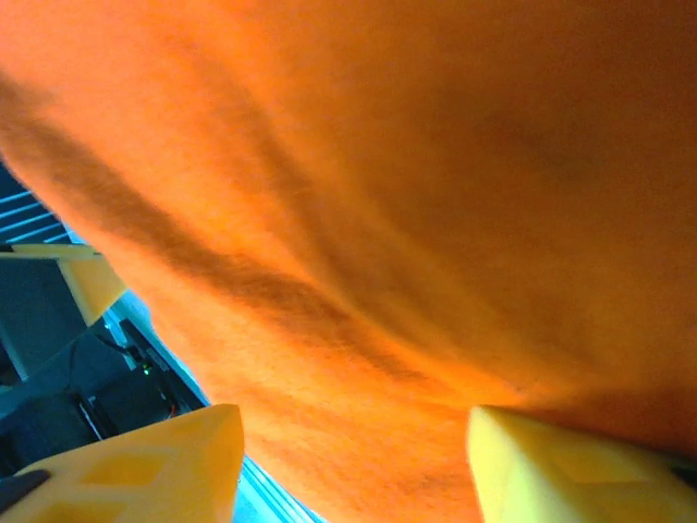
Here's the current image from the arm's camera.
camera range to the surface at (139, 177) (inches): 5.1
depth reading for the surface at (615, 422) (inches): 2.9
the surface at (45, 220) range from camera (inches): 23.2
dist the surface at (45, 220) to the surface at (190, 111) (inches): 24.3
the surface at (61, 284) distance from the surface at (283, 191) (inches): 6.2
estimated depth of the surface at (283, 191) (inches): 3.9
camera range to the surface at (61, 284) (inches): 7.8
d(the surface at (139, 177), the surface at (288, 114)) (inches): 2.5
